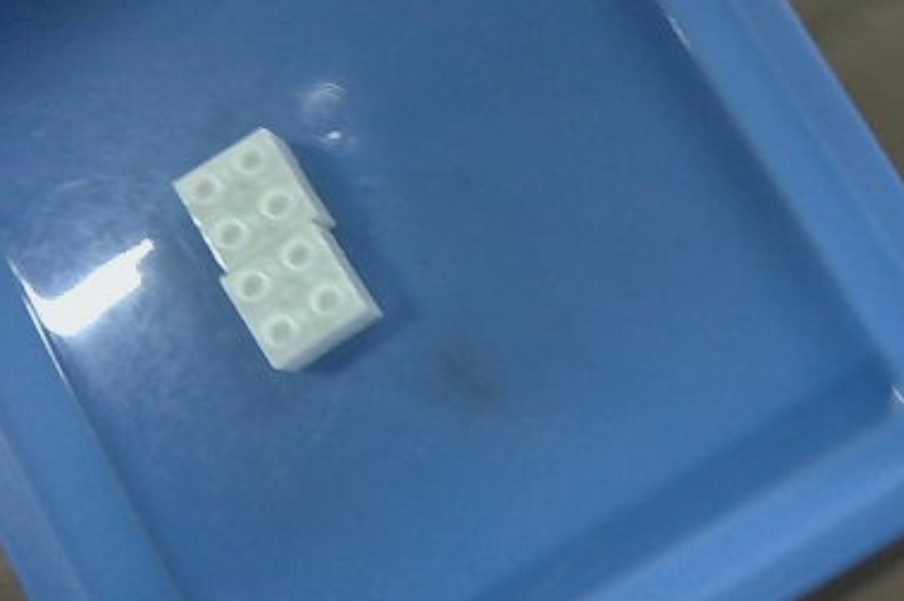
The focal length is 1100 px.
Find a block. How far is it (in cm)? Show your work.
Pixel: (299, 294)
Opposite edges: (267, 247), (332, 347)
Size in the image = √((332 - 267)² + (347 - 247)²) = 119 px
Actual size ≈ 3.4 cm
Depth = focal length · actual size / size in the image = 1100 · 3.4 / 119 = 31.4 cm
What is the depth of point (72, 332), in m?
0.333
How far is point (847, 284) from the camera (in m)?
0.320
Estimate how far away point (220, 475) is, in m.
0.324
